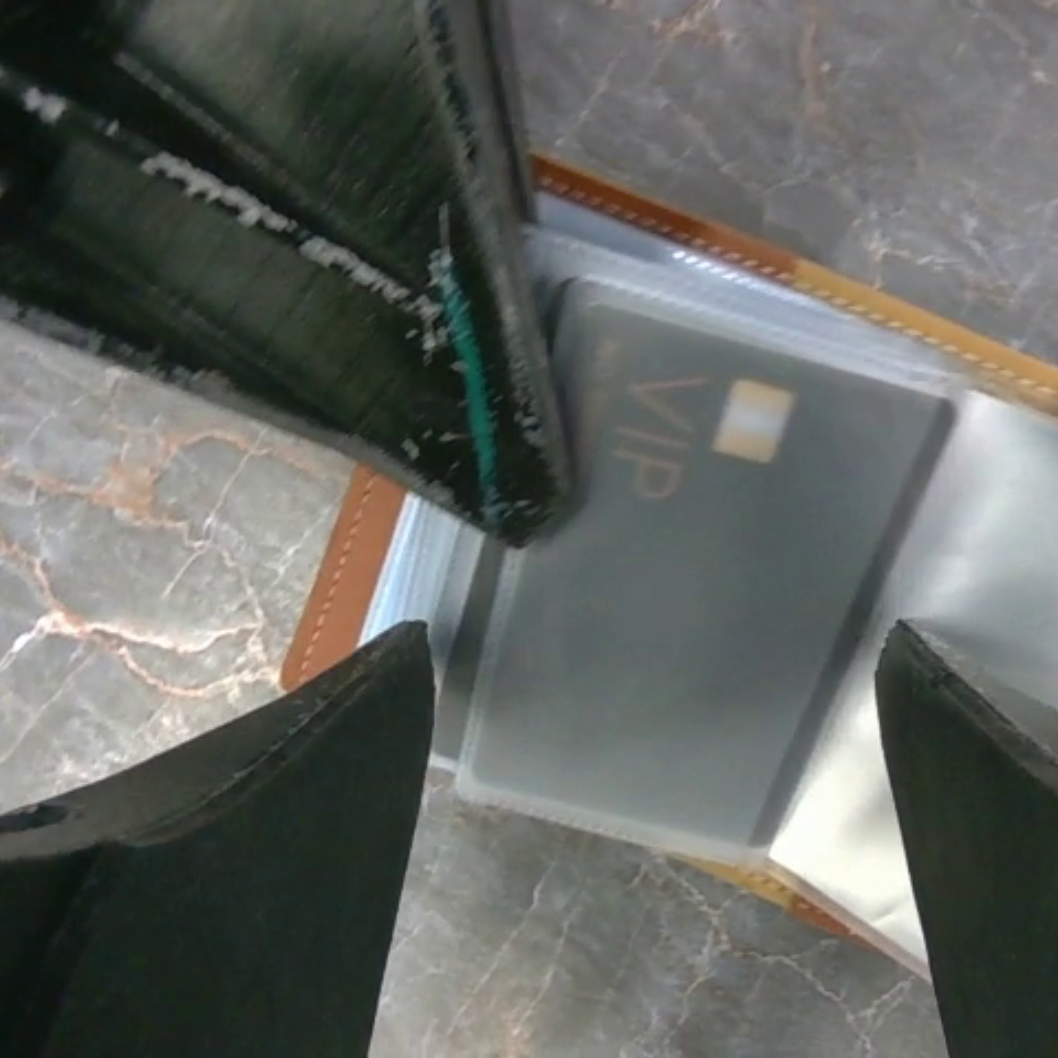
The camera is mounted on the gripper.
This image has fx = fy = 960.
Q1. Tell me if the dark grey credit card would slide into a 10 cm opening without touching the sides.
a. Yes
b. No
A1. a. Yes

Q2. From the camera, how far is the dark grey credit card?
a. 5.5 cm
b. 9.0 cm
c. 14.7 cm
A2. c. 14.7 cm

